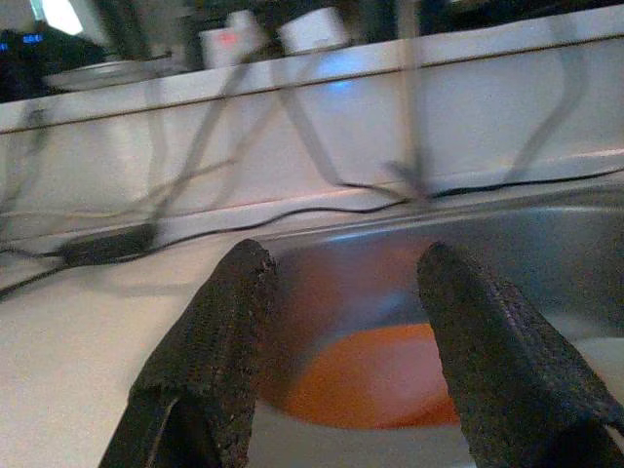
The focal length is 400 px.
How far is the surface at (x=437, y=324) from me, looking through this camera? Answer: 9.4 centimetres
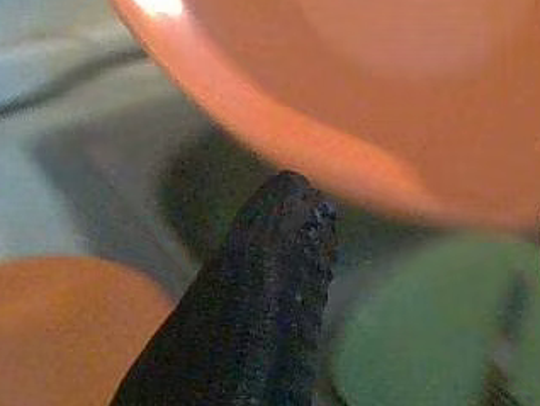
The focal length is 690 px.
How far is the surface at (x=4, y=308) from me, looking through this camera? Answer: 27.8 centimetres
